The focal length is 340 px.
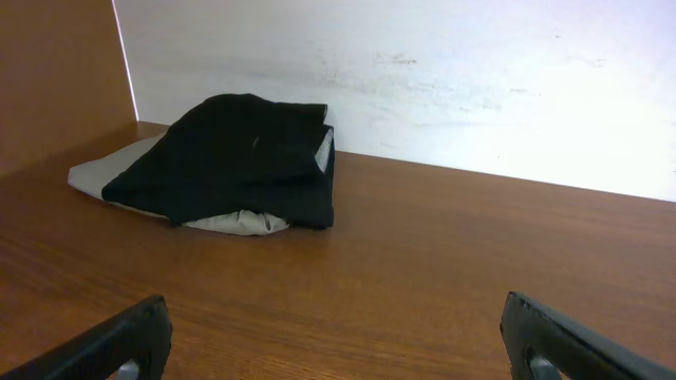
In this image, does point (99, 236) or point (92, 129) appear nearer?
point (99, 236)

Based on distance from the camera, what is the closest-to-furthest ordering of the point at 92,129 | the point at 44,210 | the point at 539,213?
the point at 44,210 → the point at 539,213 → the point at 92,129

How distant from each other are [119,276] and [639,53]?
704 mm

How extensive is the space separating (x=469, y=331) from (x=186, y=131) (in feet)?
1.522

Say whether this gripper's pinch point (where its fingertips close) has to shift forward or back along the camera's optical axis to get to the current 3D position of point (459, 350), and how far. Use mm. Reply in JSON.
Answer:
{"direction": "forward", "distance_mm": 191}

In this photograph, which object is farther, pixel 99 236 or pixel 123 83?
pixel 123 83

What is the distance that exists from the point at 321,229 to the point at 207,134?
0.243 metres

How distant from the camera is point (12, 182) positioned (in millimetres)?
463

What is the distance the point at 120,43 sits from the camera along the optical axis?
631mm

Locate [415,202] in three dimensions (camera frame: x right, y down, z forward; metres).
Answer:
(0.110, 0.016, 0.496)

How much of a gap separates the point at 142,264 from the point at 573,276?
46.2 cm

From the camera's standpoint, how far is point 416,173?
0.578 metres

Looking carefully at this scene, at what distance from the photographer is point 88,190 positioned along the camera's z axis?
43.0 cm

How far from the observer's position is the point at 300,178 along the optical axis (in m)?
0.431

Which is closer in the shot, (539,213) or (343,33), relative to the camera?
(539,213)

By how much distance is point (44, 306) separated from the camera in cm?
29.2

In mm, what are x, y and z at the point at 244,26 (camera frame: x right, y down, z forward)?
(-159, -275, 571)

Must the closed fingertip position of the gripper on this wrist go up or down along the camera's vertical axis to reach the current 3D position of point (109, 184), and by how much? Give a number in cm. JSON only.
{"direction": "up", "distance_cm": 4.2}

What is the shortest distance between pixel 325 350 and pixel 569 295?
10.31 inches

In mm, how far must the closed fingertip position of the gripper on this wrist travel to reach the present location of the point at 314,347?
208

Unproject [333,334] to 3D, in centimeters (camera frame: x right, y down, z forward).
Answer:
(-0.5, 12.2, 29.1)

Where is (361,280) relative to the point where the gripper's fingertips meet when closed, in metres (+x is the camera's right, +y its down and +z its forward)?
(0.024, 0.058, 0.255)

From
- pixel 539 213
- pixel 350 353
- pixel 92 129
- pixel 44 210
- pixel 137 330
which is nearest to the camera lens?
pixel 137 330

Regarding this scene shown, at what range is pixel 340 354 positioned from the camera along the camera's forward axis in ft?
0.902

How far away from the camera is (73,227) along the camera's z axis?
15.24 inches

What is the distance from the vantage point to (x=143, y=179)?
41.6cm

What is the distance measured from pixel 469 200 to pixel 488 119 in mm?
146
